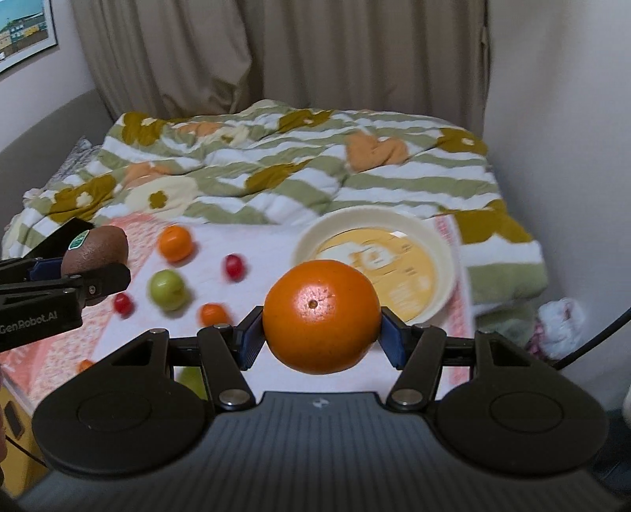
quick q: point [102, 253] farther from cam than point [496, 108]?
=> No
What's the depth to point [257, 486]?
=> 33 mm
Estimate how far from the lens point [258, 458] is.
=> 40 mm
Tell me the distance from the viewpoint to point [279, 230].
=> 449 mm
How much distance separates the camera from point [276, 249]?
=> 415 mm
